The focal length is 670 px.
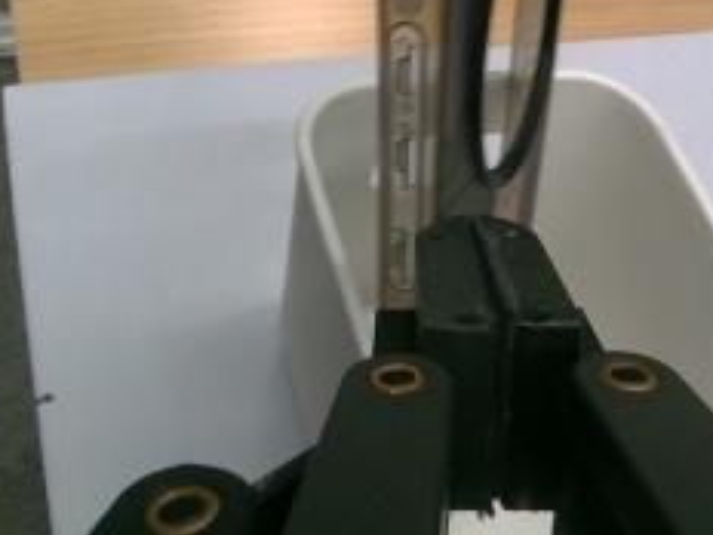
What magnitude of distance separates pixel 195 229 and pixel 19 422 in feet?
2.403

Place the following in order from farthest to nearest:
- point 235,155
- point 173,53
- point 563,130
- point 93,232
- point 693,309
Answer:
point 173,53, point 235,155, point 93,232, point 563,130, point 693,309

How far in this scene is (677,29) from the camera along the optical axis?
0.395m

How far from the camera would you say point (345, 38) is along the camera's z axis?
33.3cm

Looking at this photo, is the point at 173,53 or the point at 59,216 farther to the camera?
the point at 173,53

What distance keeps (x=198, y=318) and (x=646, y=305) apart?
0.464 feet

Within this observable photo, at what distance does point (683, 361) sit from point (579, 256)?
0.150 feet

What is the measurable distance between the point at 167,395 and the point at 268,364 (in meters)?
0.033

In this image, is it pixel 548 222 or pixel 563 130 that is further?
pixel 548 222

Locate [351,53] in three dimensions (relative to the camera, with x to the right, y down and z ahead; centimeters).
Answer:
(-0.2, -10.5, 33.0)

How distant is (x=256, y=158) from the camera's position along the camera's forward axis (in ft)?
0.861

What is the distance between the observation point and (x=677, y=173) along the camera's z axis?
0.535 ft

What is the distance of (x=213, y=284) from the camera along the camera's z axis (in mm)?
234

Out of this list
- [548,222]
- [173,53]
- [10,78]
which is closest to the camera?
[548,222]

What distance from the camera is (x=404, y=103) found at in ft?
0.353

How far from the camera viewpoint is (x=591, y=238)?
0.633ft

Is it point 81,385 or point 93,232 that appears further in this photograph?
point 93,232

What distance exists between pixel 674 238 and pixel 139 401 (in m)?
0.163

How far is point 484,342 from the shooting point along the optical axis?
0.079m

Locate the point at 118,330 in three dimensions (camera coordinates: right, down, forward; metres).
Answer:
(-0.076, 0.020, 0.221)

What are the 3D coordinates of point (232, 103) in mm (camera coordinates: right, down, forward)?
(-50, -66, 273)

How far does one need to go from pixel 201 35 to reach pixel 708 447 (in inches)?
11.96

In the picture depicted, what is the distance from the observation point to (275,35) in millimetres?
326
